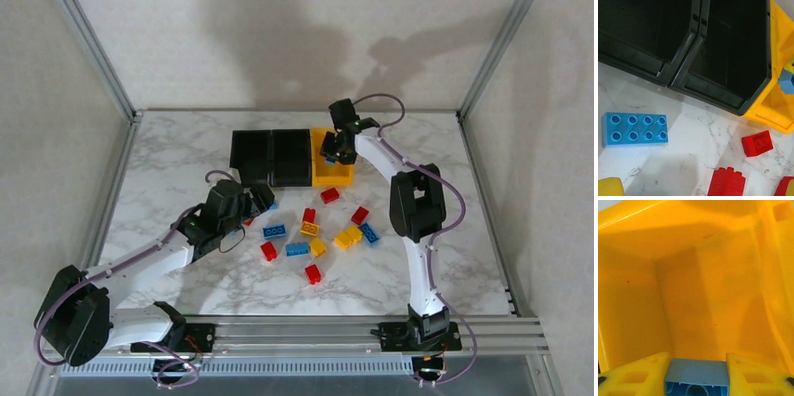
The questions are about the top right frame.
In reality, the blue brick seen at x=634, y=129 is 3 cm wide.
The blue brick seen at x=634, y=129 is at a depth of 20 cm.
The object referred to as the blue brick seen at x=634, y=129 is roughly 6 cm long.
